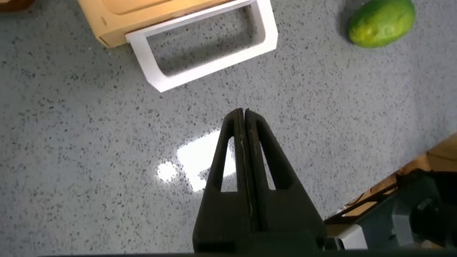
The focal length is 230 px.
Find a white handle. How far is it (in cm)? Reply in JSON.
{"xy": [164, 82], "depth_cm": 21.8}
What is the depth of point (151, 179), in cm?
27.3
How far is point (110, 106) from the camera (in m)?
0.244
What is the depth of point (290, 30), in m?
0.299
